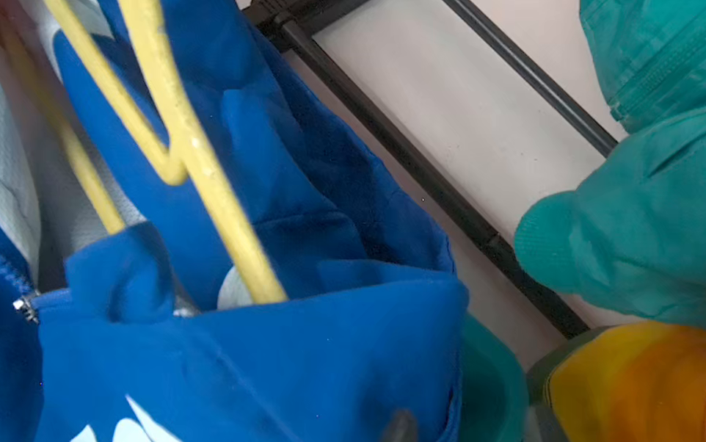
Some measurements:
From the lens, the point at (544, 276) is about 204 mm away.
The camera sees the point at (93, 194) at a depth of 228 mm.
The point at (423, 79) is at a depth of 470 mm.
